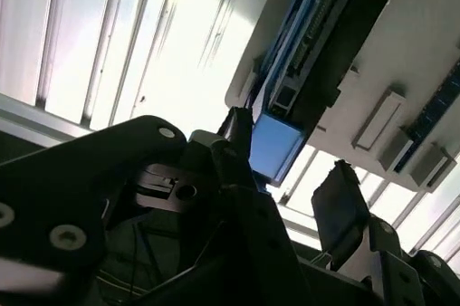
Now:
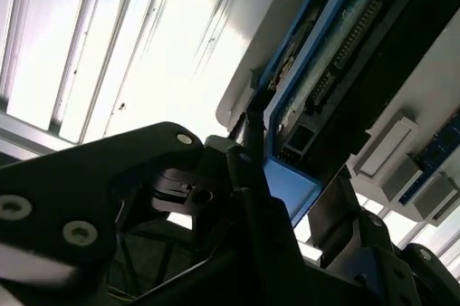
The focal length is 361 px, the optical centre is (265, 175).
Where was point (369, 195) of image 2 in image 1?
[368, 167]
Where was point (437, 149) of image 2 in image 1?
[425, 120]
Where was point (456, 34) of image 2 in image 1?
[434, 15]
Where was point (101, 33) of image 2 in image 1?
[123, 36]
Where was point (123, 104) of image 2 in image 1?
[143, 97]
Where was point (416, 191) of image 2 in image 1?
[409, 159]
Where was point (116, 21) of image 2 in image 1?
[134, 24]
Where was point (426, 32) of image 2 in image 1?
[373, 3]
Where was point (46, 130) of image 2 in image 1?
[78, 124]
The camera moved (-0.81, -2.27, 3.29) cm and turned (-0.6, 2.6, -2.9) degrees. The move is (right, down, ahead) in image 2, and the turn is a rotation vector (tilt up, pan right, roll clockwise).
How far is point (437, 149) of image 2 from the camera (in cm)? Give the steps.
Same point in image 1: (425, 120)
Lens distortion: small
With the camera's turn undone = (425, 120) rotated by (0.6, -2.6, 2.9) degrees = (409, 125)
Disparity in x = 409 - 437 = -28 px
Pixels from centre = 409 - 265 = 144 px
Depth = (focal length × move right - pixels from centre × move ahead) / disparity = (361 × (-0.81) - 144 × 3.29) / (-28) = (-292.41 - 473.76) / (-28) = -766.17 / (-28) = 27.4 cm
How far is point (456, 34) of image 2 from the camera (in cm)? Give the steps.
Same point in image 1: (434, 15)
Lens distortion: small
With the camera's turn undone = (434, 15) rotated by (0.6, -2.6, 2.9) degrees = (423, 22)
Disparity in x = 423 - 456 = -33 px
Pixels from centre = 423 - 265 = 158 px
Depth = (focal length × move right - pixels from centre × move ahead) / disparity = (361 × (-0.81) - 158 × 3.29) / (-33) = (-292.41 - 519.82) / (-33) = -812.23 / (-33) = 24.6 cm
